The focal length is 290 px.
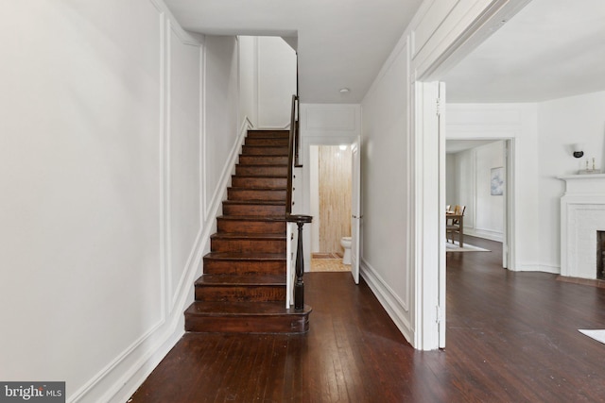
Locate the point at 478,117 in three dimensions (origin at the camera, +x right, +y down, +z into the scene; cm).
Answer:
(277, -132, 450)

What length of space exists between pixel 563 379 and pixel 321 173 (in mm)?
4829

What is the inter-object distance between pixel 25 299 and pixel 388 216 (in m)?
2.72

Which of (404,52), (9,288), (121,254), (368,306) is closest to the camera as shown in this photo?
(9,288)

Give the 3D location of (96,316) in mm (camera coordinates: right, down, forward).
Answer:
(-1030, 578, 1434)

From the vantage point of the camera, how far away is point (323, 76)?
3.43 meters

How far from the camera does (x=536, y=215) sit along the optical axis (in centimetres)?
448

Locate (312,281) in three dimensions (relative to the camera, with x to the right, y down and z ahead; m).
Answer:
(0.14, 1.13, 4.02)

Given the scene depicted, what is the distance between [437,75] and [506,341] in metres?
2.15

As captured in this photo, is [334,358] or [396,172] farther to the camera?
[396,172]

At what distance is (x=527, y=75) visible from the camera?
11.4 ft

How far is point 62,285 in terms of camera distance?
48.3 inches

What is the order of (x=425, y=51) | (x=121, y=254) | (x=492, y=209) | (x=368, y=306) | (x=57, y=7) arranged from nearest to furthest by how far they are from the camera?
(x=57, y=7) → (x=121, y=254) → (x=425, y=51) → (x=368, y=306) → (x=492, y=209)

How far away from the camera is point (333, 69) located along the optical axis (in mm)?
3199

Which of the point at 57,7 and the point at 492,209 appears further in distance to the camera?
the point at 492,209

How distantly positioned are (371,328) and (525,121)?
4215 mm

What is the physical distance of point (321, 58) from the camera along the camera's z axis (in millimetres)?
2916

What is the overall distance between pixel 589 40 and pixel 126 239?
4.21 metres

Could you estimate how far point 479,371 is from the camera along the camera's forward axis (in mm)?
1889

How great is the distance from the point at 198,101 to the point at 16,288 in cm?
223

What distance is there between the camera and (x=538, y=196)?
448cm

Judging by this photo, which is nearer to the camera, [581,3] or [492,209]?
[581,3]

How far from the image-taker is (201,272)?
9.31ft
